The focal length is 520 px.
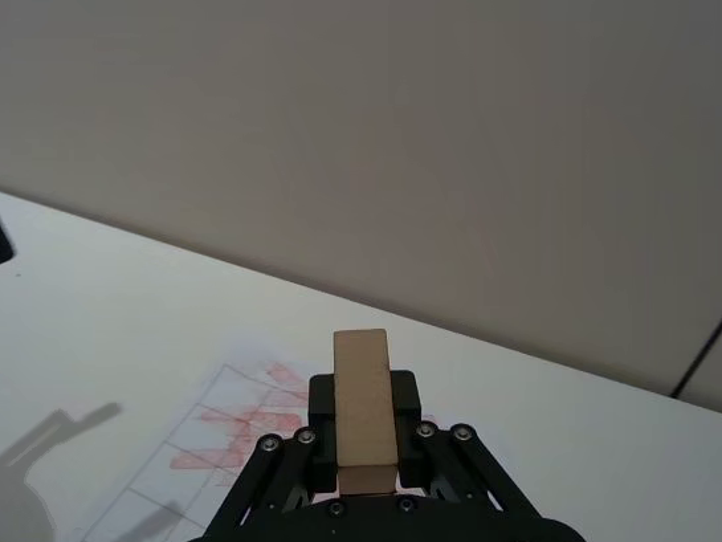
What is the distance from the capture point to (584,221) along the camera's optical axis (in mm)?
330

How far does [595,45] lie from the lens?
0.888 feet

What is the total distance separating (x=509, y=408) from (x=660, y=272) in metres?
0.131

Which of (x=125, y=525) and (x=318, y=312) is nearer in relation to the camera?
(x=125, y=525)

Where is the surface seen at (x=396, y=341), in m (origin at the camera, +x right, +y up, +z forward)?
(0.027, -0.052, 0.395)

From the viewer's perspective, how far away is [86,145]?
45.7 cm

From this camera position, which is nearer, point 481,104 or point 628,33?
point 628,33

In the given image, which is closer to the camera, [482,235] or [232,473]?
[232,473]

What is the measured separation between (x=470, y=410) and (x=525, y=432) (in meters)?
0.037

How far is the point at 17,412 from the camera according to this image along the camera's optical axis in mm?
331

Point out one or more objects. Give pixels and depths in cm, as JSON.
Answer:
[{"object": "stamp", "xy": [363, 415], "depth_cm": 15.8}]

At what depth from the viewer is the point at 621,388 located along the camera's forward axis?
14.78 inches

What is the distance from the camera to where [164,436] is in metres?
0.326

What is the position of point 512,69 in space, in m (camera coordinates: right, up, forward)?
(0.085, 0.114, 0.292)

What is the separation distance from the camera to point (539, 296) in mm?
374

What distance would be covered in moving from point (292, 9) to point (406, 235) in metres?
0.171

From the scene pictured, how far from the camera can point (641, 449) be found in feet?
1.123

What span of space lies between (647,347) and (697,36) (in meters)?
0.206
